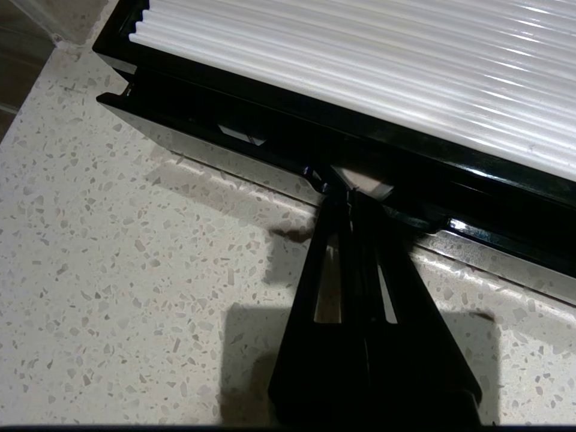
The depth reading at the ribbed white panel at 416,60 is 113 mm.
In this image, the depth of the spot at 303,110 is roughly 116 mm.
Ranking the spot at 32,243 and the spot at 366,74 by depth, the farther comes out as the spot at 32,243.
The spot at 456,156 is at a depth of 103 mm.
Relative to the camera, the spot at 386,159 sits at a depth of 116 mm.
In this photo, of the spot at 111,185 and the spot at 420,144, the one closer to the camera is the spot at 420,144.
